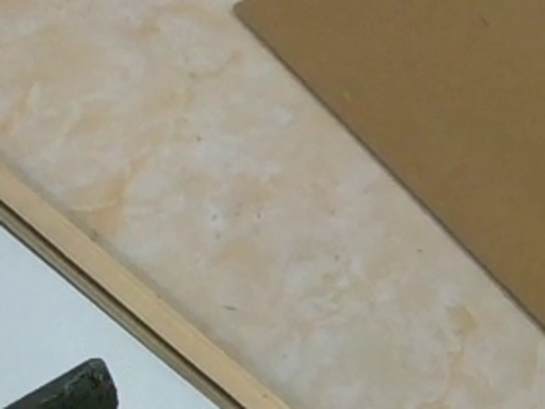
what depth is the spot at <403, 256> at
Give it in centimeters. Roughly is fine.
about 47 centimetres
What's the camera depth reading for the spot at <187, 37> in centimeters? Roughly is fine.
about 55 centimetres
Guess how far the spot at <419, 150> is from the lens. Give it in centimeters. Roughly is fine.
about 51 centimetres
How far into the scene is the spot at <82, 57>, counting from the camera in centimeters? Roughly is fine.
about 53 centimetres
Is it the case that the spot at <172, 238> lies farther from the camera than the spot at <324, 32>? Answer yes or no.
no
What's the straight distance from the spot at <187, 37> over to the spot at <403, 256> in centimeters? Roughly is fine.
about 20 centimetres
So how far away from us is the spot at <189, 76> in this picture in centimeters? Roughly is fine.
about 53 centimetres
